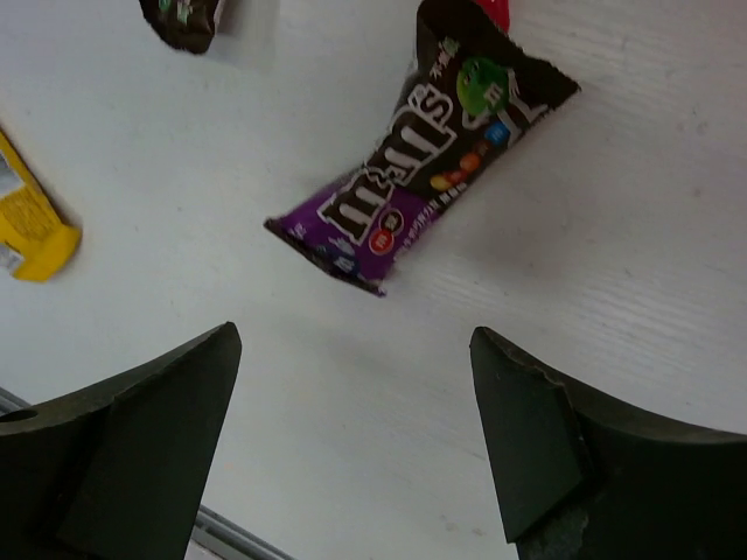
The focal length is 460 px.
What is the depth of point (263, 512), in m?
0.32
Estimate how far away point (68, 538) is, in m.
0.07
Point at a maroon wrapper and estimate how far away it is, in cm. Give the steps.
Pixel: (420, 198)
Edge pixels: (322, 269), (508, 36)
Apparent size = √((508 − 322)² + (269 − 36)²) = 298 px
Real size ≈ 11.4 cm
Distance from the camera = focal length × real size / apparent size = 460 × 11.4 / 298 = 17.6 cm
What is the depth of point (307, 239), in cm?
19.7
